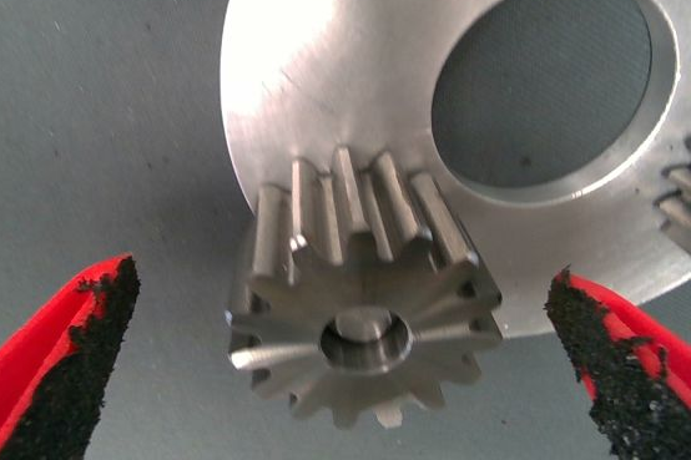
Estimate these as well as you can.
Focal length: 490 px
**Question:** Can you estimate how wide the small silver gear at <364, 297> actually is?
**Answer:** 0.048 m

